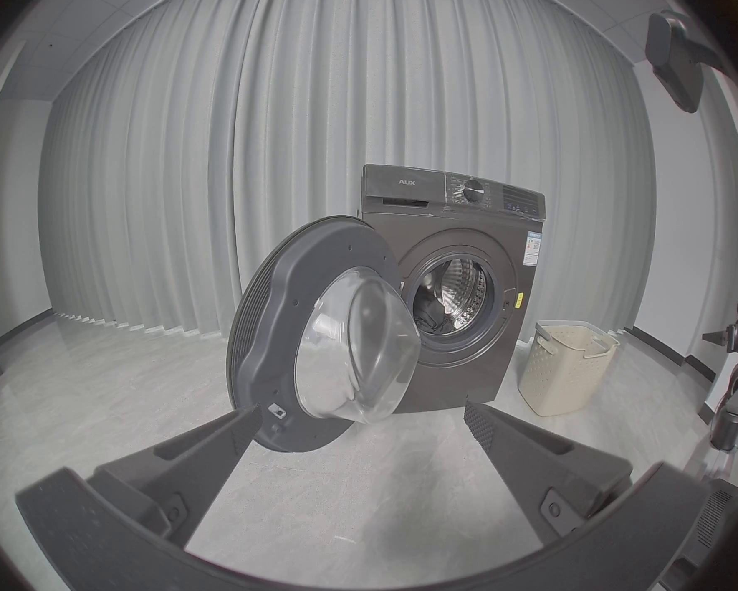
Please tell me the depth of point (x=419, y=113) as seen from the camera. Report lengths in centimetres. Estimated at 87.3 cm.
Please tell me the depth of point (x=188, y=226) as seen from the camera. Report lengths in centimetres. Estimated at 96.8 cm.
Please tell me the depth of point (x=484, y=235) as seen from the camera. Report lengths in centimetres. Estimated at 58.7 cm.
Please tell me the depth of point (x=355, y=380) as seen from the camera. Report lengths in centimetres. Estimated at 28.9 cm.
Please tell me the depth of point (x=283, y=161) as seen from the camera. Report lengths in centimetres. Estimated at 93.6 cm.
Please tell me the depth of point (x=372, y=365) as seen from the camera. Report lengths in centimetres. Estimated at 32.2 cm.
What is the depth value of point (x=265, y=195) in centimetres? Maybe 95.1 cm.
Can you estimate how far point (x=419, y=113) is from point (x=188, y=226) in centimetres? The distance is about 138.6 cm.
